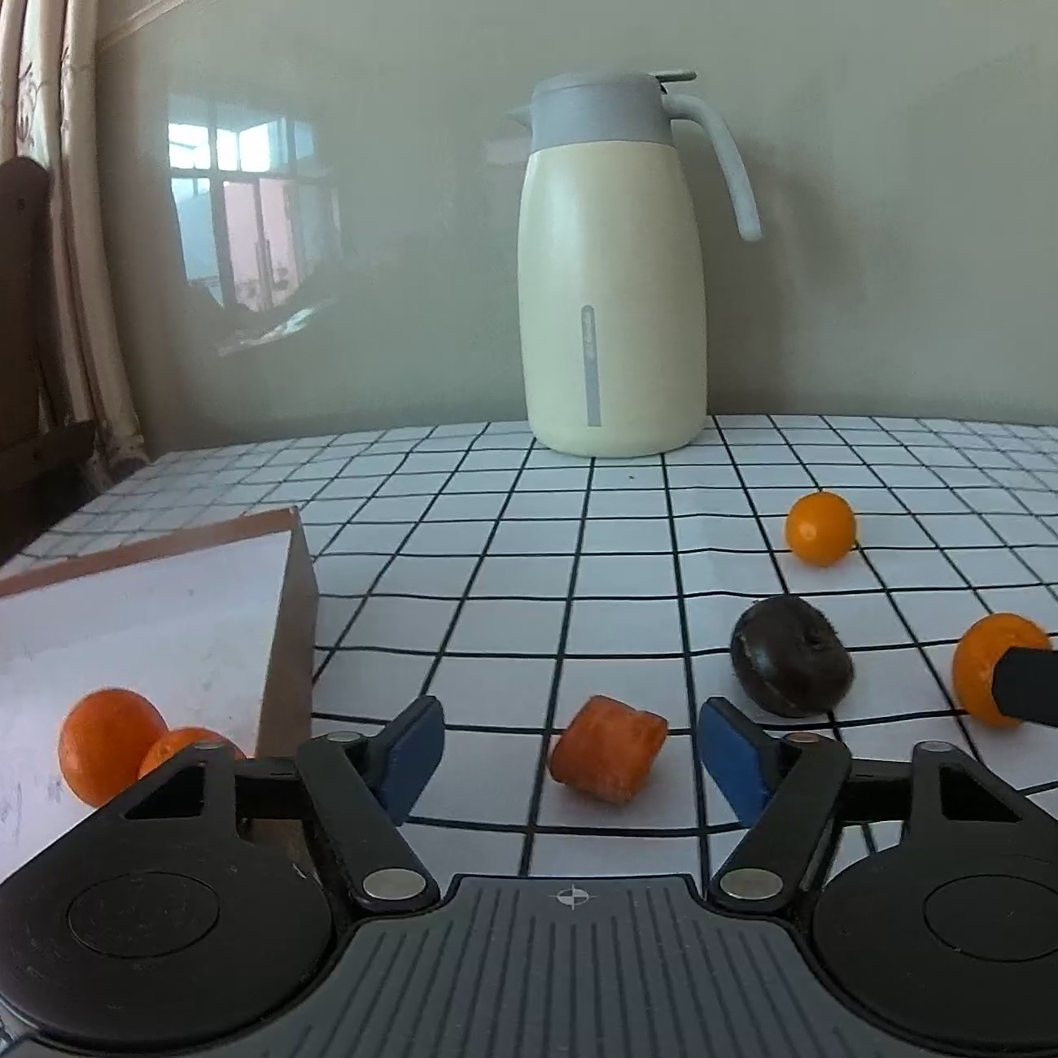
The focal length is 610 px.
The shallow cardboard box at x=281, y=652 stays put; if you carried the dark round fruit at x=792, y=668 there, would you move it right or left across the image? left
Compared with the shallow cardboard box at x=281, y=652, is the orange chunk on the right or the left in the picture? right
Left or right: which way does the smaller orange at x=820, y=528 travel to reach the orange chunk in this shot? left
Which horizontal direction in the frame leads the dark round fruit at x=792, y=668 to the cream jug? left
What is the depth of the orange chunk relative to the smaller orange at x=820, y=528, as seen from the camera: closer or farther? closer
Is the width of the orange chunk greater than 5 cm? no
